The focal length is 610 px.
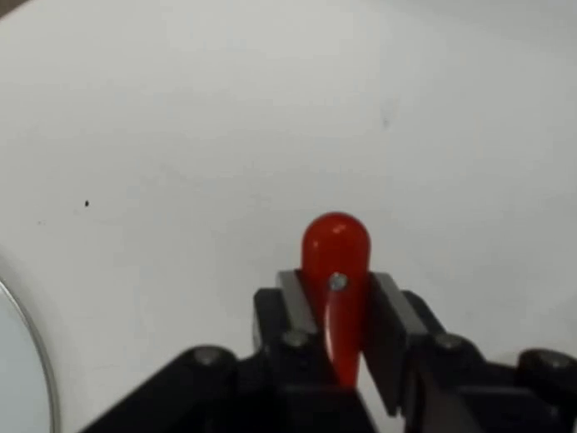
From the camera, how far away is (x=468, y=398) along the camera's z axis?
104mm

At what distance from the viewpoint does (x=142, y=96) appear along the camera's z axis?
1.096ft

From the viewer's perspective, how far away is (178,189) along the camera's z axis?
33.5cm

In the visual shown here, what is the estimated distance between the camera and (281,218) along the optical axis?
0.337 meters

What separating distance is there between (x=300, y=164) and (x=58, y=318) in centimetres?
16.0

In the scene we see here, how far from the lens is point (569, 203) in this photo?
0.341 metres

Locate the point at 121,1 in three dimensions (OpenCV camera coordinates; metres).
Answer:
(-0.092, -0.118, 0.333)

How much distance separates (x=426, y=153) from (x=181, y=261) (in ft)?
0.477

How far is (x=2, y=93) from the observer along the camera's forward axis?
13.05 inches

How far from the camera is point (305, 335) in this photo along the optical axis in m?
0.131

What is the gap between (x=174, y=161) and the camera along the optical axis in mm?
335

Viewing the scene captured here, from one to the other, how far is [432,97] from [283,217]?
0.334 feet

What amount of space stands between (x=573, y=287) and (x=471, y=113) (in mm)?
106

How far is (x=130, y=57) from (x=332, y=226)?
218 mm

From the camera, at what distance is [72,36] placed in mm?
332

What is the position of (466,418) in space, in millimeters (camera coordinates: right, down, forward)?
(28, 32, 99)

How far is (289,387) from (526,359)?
51mm

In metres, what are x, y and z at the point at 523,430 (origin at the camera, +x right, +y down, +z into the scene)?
(0.036, 0.033, 0.098)
